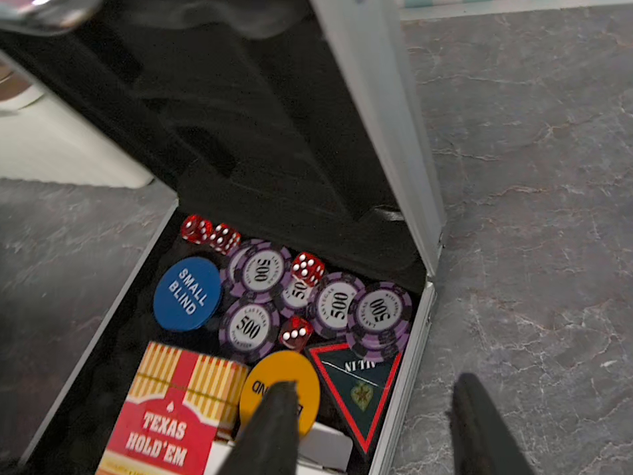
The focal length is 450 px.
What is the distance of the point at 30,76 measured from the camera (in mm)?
227

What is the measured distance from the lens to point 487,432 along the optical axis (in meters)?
0.079

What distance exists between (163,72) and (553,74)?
29.3 centimetres

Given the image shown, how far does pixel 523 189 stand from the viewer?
0.304m

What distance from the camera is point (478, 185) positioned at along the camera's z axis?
31.7 centimetres

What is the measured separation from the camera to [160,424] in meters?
0.288

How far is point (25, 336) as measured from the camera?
15.65 inches

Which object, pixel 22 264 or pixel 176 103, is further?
pixel 22 264

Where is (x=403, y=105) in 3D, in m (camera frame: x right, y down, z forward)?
(0.031, -0.044, 0.150)

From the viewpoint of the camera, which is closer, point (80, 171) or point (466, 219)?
point (466, 219)

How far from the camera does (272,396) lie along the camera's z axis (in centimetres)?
9.5

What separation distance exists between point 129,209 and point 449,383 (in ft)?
0.990

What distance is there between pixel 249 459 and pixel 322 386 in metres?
0.203

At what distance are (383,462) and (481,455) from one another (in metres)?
0.189

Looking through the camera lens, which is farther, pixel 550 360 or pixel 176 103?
pixel 550 360

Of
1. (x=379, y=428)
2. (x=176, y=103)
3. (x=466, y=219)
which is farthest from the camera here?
(x=466, y=219)

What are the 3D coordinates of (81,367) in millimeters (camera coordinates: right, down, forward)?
(-148, 74, 322)

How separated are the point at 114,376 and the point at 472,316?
0.237 metres

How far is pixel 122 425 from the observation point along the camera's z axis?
295 mm

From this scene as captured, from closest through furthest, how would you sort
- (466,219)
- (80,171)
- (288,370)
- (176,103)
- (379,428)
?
(176,103) < (379,428) < (288,370) < (466,219) < (80,171)

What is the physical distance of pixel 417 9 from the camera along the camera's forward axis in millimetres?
424

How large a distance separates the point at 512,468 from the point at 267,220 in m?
0.250

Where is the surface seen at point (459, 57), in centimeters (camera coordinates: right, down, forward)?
(12.7, -15.0, 36.8)
